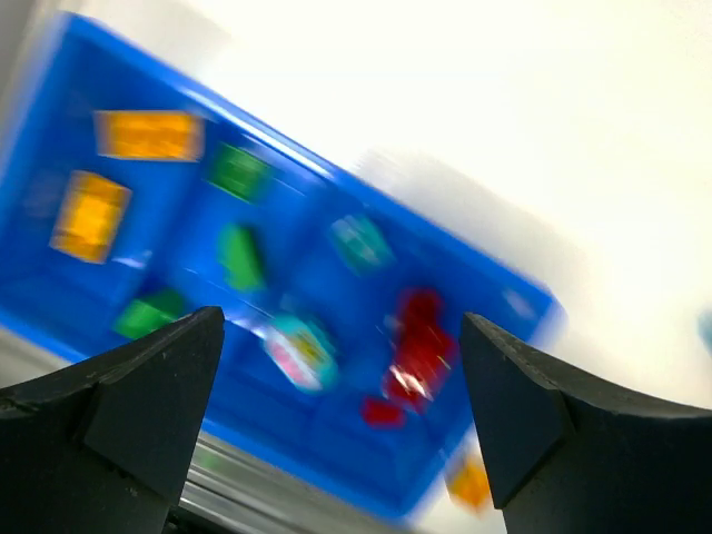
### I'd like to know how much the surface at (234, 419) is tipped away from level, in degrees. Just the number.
90

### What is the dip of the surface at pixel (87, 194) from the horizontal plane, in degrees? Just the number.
4

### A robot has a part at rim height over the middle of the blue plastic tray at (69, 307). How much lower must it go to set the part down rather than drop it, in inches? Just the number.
3.2

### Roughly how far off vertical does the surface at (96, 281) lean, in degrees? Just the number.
87

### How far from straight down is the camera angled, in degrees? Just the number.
12

